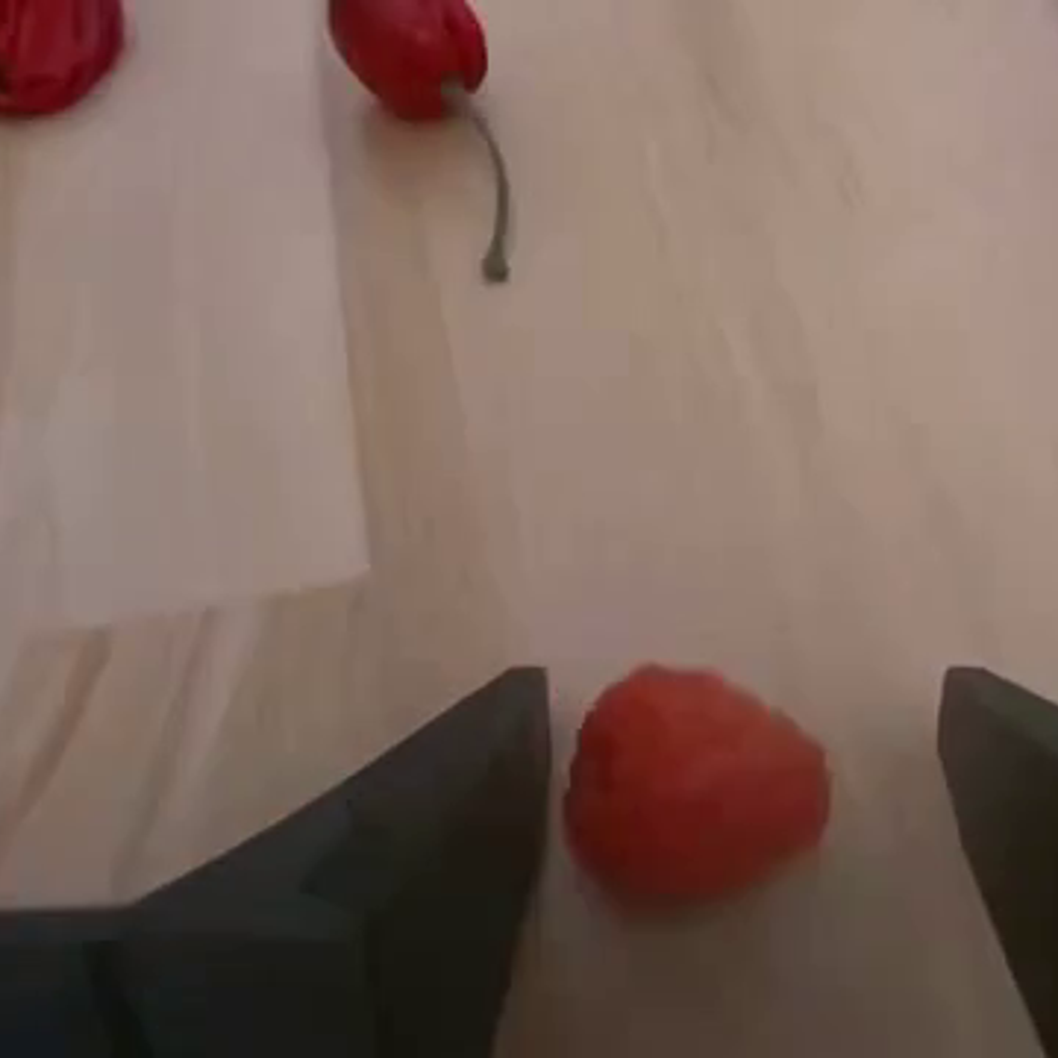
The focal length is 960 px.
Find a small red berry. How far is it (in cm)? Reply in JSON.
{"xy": [697, 777], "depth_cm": 9.7}
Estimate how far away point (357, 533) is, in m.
0.122
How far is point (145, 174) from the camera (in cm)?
14.9
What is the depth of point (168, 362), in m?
0.133
